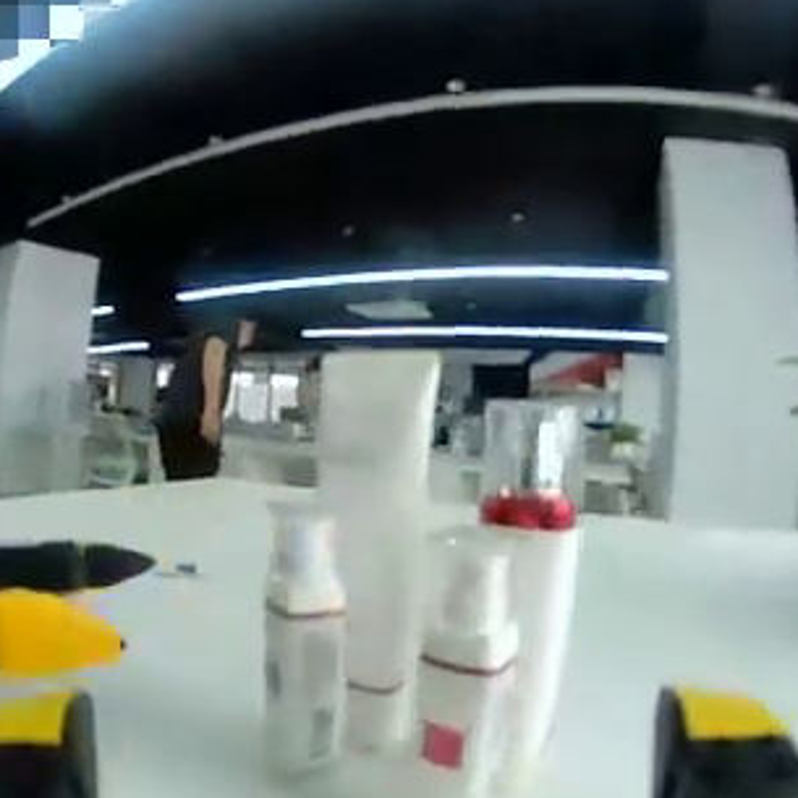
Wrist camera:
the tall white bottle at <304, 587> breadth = 1.2 inches
